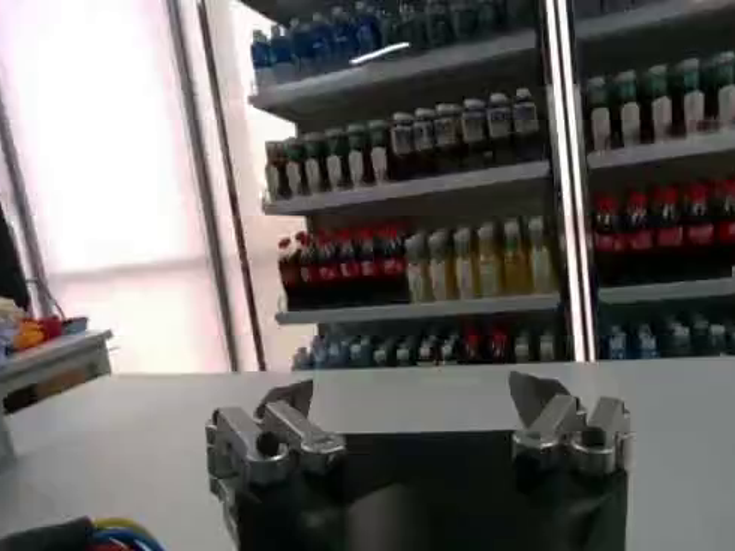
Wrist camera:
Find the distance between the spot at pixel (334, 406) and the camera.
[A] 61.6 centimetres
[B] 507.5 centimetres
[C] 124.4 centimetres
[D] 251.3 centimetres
A

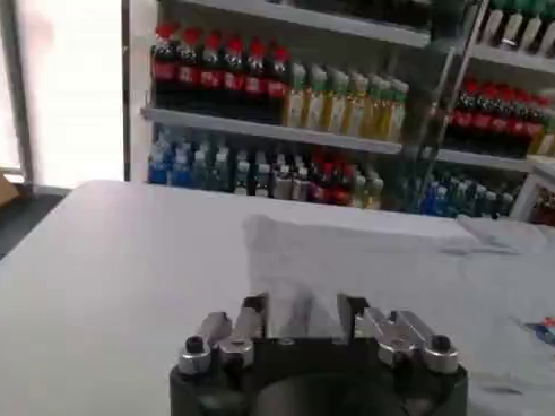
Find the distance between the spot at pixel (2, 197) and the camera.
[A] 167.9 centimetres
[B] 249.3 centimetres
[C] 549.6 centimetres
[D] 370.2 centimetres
A

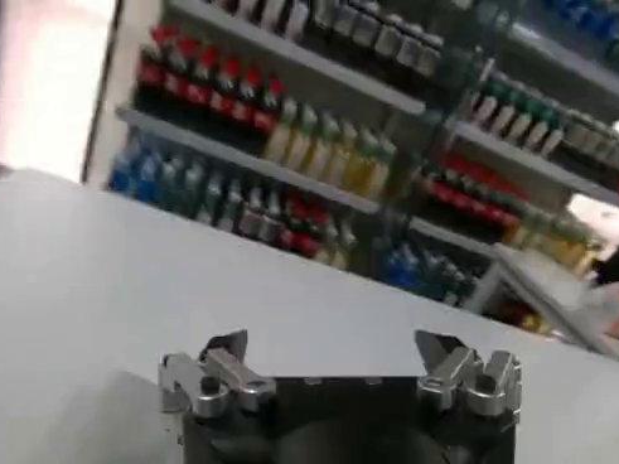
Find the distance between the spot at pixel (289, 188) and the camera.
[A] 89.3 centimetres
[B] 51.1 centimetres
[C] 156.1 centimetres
C

